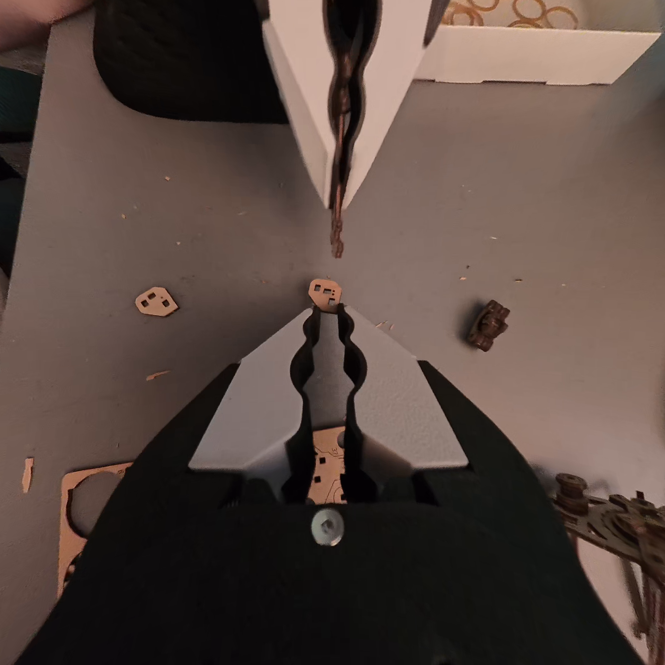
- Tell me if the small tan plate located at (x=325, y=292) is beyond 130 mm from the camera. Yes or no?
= yes
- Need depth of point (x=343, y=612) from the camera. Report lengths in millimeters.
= 41
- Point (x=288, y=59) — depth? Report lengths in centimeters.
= 9.9
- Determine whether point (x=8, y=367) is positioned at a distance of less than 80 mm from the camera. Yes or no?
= no
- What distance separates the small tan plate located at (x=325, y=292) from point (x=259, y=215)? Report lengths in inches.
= 2.9
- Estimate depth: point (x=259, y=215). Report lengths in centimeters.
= 18.4
